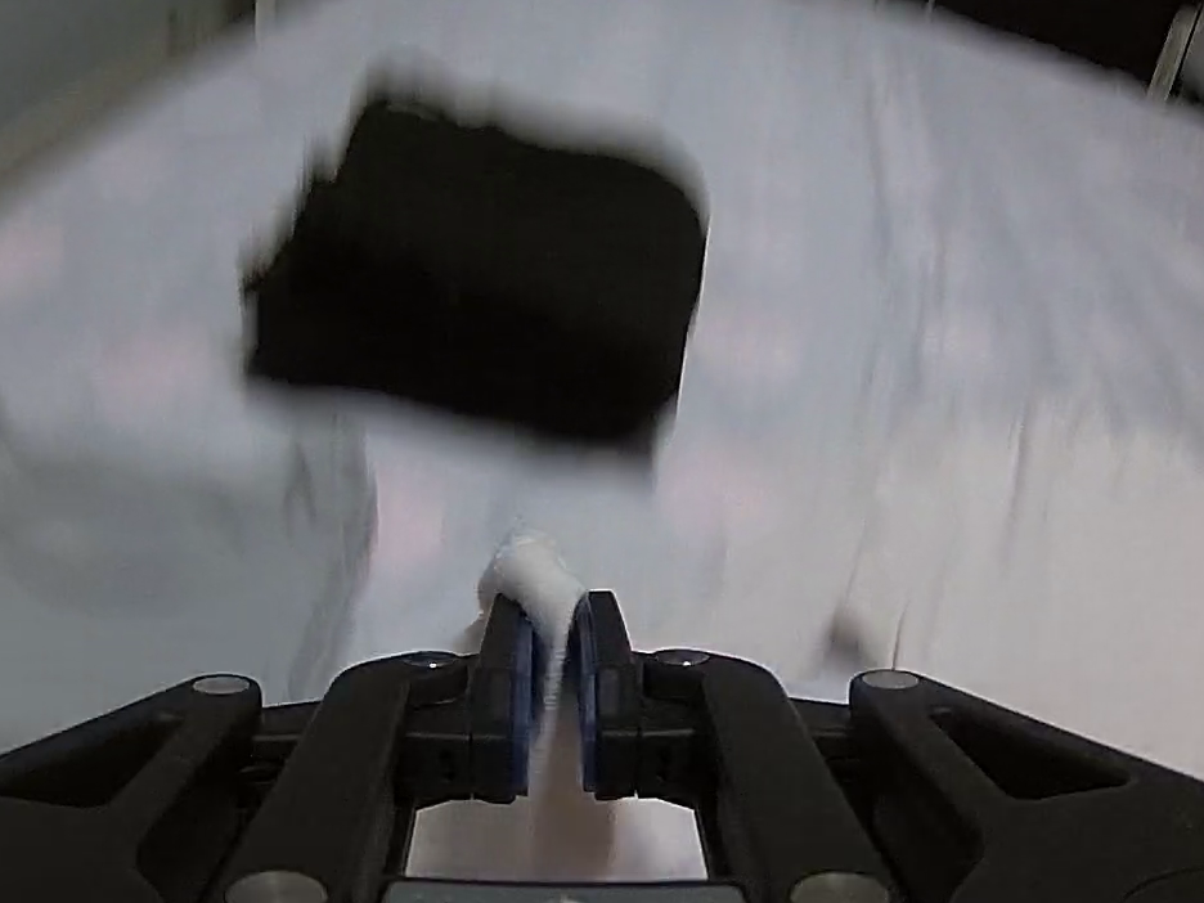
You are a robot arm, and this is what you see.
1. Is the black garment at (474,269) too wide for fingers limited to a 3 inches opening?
yes
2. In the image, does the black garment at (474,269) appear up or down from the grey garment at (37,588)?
up
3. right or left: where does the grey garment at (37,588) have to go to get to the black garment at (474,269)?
right
